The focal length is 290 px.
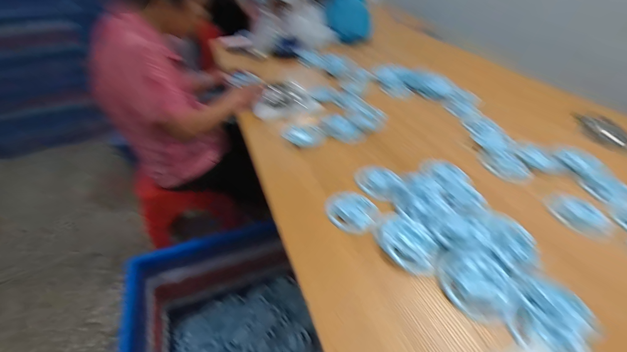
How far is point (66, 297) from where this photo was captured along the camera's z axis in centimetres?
114.0

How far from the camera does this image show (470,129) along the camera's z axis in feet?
2.73

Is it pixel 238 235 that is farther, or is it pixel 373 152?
pixel 238 235

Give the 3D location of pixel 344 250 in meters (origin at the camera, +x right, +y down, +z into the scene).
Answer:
(0.061, 0.151, 0.580)

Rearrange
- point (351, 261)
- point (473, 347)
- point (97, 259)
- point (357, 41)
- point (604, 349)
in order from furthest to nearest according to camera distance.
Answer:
point (357, 41) > point (97, 259) > point (604, 349) > point (351, 261) > point (473, 347)

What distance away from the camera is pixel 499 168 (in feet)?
2.37

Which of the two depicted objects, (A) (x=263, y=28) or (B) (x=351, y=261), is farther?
(A) (x=263, y=28)

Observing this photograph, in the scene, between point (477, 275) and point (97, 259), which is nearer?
point (477, 275)

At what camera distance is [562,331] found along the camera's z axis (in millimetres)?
415

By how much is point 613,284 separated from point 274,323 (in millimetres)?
902

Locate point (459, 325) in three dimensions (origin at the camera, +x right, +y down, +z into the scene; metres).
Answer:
(0.221, 0.226, 0.438)

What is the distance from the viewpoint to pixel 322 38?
1579mm

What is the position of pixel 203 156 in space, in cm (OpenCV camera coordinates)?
(-36.2, -6.3, 94.7)

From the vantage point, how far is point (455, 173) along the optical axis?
0.66 metres

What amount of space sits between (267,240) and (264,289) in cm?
23.8

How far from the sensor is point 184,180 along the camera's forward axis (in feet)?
3.21

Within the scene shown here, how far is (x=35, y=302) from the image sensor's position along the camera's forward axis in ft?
3.68

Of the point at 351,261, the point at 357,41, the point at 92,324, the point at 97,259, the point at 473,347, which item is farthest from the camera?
the point at 357,41

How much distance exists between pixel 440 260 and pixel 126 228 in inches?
57.08

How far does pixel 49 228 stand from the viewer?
1327mm

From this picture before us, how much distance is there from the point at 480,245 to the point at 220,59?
1333 millimetres

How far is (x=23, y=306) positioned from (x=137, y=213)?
0.50 meters

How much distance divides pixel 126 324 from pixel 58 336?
67.6 centimetres
